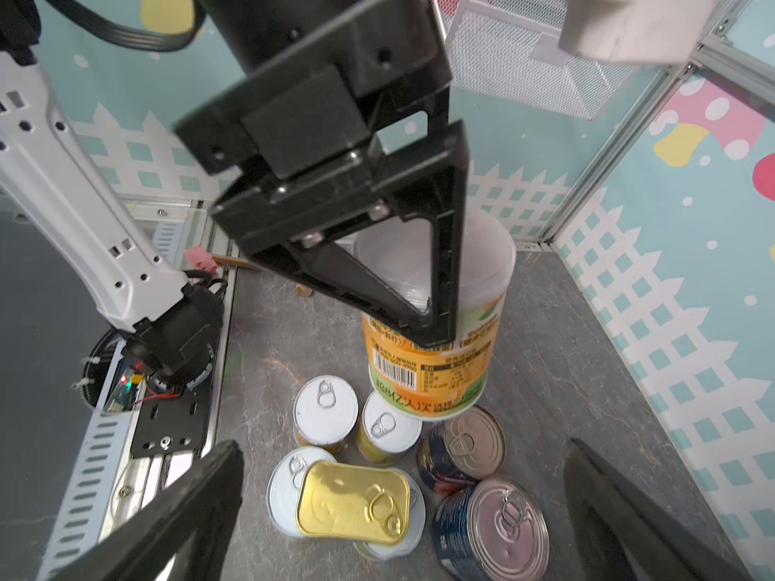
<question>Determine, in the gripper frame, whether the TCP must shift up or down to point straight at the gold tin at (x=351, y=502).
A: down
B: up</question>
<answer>A</answer>
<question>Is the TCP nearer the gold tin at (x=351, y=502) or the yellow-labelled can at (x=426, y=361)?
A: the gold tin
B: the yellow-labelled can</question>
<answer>B</answer>
